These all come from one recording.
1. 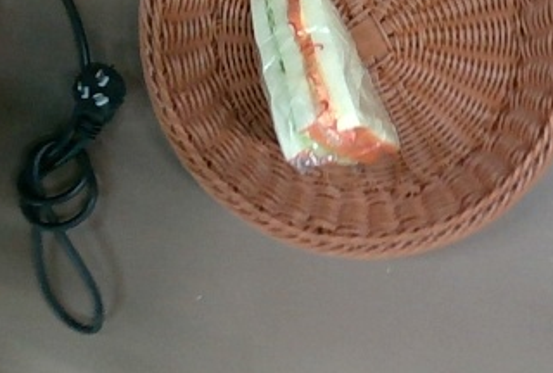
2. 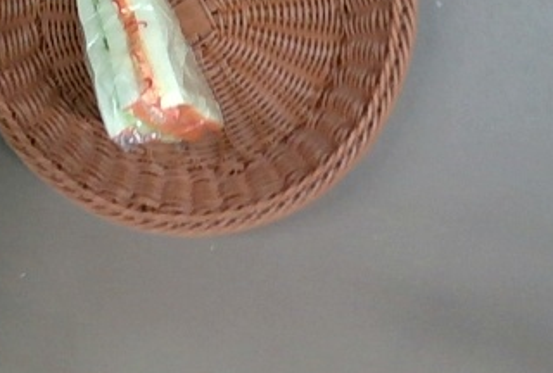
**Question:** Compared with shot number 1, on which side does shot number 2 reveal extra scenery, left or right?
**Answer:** Right

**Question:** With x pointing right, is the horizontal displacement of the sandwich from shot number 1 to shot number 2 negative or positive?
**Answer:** Negative

